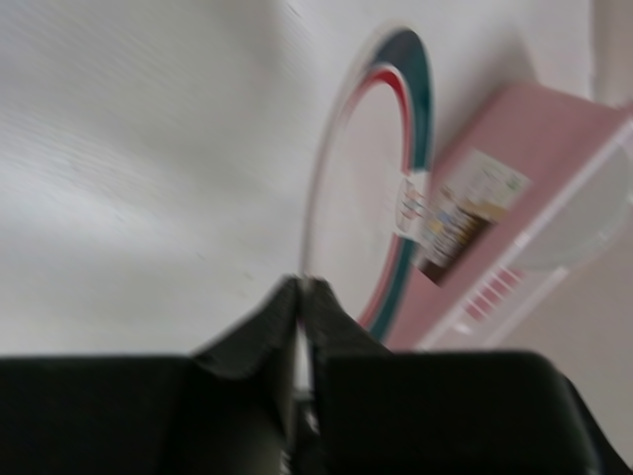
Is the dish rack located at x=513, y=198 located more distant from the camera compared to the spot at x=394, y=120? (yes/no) yes
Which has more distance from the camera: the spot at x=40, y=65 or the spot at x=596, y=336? the spot at x=596, y=336
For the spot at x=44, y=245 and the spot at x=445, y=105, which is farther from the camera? the spot at x=445, y=105
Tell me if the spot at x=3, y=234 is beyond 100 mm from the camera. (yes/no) yes
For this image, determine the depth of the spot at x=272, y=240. 399 mm
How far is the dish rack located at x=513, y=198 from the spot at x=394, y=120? 256 mm
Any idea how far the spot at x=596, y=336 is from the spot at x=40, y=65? 893 mm
